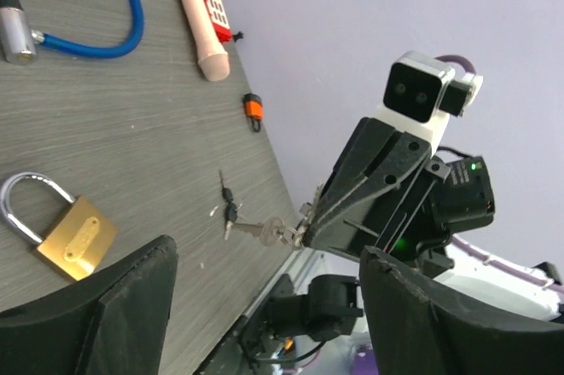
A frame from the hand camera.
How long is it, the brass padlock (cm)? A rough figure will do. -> I'd guess 10cm.
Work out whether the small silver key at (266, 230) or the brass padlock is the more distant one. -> The brass padlock is further away.
